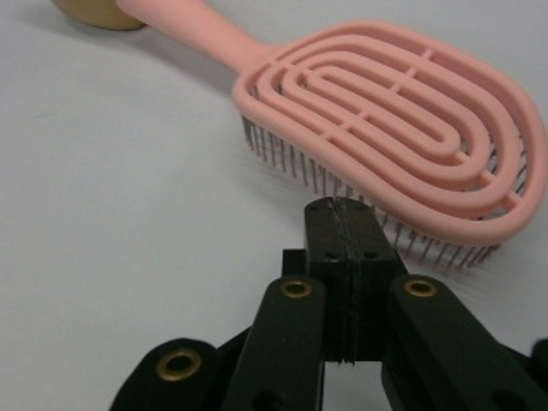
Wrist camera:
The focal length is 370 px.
Depth of point (57, 377) from the viewer? [cm] Just the number.

13.2

what depth is point (93, 24) at
[cm] Just the number.

23.3

State how much farther from the camera point (343, 303) is than point (314, 386). [cm] Just the number.

2.7

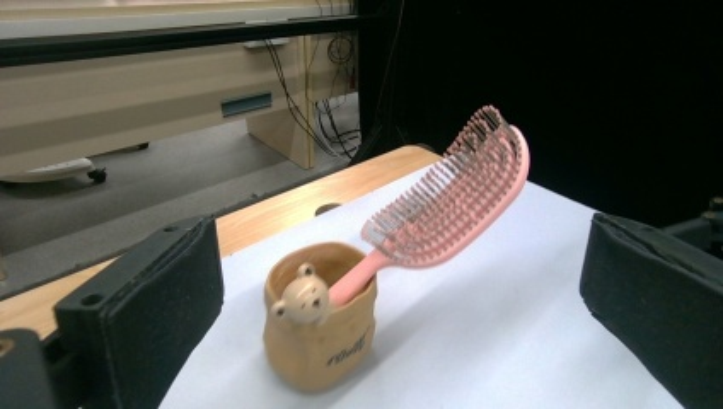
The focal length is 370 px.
Depth of point (428, 36) from the viewer? [cm] Just the number.

144.0

what depth is point (568, 351) at
[cm] Just the number.

30.2

State how much farther from the camera point (333, 38) is than point (164, 46). [cm] Just the number.

67.1

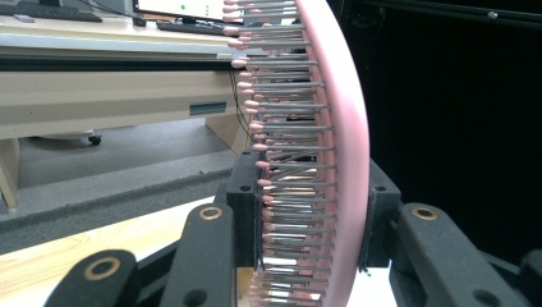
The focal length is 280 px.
Depth of point (506, 140) from the viewer? [cm] Just the number.

93.7

what depth is point (425, 91) at
[cm] Just the number.

115.8

State how much farther from the camera point (166, 181) is than point (488, 140). [cm] Just the number.

51.7

